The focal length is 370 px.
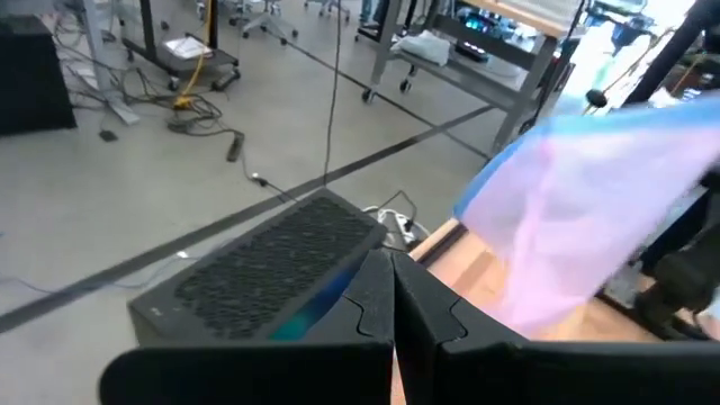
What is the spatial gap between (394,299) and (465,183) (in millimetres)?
2547

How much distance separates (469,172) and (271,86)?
172.0 centimetres

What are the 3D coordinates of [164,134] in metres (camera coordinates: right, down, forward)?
(-1.167, -0.423, 2.132)

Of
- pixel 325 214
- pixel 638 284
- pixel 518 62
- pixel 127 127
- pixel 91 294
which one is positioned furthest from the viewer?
pixel 518 62

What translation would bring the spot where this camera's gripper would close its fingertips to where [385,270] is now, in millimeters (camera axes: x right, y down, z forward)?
(-5, -3, -20)

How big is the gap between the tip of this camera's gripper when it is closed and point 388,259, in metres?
0.013

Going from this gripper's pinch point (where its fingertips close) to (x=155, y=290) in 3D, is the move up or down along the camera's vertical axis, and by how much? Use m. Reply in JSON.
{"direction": "down", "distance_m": 0.150}

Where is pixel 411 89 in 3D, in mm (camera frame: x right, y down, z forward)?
(477, -1158, 3610)

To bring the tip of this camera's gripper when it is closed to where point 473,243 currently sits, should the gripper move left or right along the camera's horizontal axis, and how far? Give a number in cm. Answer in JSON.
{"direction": "right", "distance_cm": 22.0}

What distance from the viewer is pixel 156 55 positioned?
2.570 m

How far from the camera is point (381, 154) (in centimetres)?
255.9

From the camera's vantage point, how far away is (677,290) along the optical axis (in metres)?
0.611

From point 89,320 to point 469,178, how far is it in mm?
2248

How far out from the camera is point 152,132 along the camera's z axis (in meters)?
2.121

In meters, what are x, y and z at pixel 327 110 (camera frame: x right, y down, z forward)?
(-0.275, -0.747, 2.856)

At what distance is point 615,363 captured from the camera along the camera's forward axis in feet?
0.117

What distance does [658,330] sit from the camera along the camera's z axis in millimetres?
676

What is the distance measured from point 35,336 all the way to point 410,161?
2.107m

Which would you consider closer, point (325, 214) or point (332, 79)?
point (325, 214)

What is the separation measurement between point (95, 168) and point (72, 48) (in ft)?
3.952

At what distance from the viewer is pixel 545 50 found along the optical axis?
7.074 feet

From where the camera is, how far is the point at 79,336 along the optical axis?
3.840 ft

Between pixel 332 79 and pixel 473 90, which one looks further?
pixel 332 79

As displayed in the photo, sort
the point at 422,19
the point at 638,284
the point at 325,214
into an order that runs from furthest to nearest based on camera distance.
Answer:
the point at 422,19 → the point at 325,214 → the point at 638,284

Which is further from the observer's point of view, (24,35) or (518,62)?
(518,62)

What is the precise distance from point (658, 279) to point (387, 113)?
8.671 feet

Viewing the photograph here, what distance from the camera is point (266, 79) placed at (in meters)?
3.033
